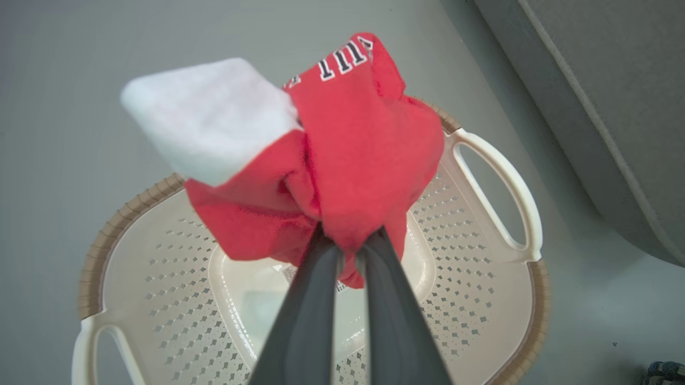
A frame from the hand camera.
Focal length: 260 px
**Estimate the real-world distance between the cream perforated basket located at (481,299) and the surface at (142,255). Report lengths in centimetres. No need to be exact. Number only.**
28

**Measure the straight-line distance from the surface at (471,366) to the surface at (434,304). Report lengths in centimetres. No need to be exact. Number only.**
9

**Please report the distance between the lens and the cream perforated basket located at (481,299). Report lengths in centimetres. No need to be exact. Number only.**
24

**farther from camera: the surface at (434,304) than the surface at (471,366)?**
Yes.

